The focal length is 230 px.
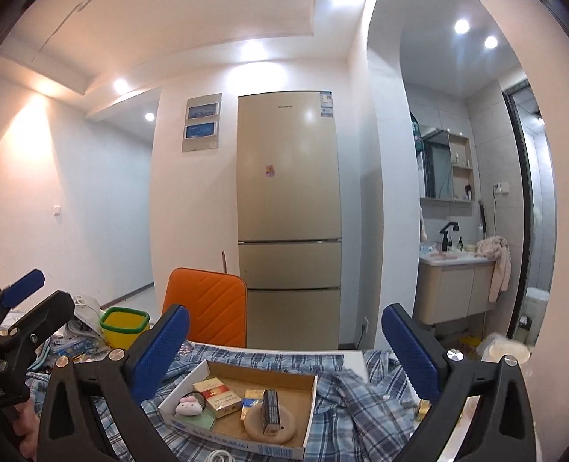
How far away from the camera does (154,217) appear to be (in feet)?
5.584

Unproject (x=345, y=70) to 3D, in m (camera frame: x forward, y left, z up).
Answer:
(1.551, -0.510, 1.353)

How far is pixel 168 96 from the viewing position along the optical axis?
1646 millimetres

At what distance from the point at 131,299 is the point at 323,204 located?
10.035 feet

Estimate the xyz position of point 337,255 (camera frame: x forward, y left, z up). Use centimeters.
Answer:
(112.5, -26.3, -12.2)

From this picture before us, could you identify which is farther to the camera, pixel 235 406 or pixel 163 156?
pixel 163 156

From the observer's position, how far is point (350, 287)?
164.8 cm

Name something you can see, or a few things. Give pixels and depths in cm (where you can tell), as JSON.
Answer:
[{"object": "white cable", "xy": [219, 459]}, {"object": "tray", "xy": [309, 416]}, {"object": "orange chair", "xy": [207, 307], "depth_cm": 67.1}, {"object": "plush toy", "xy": [189, 405], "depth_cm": 27.6}]

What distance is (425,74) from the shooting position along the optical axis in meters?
1.358

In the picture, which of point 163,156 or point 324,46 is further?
point 163,156

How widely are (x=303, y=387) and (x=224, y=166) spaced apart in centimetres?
157.3

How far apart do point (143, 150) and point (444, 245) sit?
13.272 feet

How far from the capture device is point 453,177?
1508mm

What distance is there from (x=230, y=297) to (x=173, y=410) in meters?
0.391

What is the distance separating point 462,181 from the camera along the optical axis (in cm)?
150.6

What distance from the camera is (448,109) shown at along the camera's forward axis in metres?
1.506

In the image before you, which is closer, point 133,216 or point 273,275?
point 273,275

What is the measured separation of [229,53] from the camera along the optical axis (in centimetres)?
145.6
